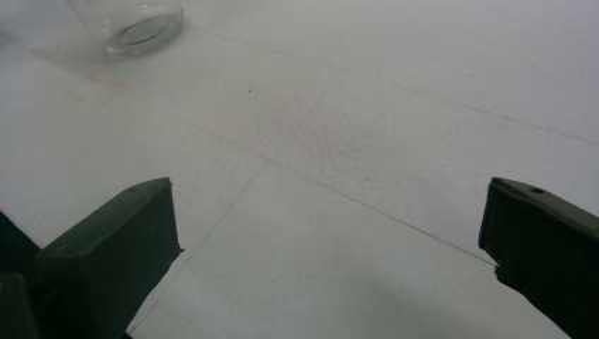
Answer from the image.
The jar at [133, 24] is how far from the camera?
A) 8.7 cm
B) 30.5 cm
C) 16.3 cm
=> B
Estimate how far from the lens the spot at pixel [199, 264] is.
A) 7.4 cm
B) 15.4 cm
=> B
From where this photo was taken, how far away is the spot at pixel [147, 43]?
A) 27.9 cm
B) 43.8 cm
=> A
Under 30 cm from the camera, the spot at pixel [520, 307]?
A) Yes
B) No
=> A
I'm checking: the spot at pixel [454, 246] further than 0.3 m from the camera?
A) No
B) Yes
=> A
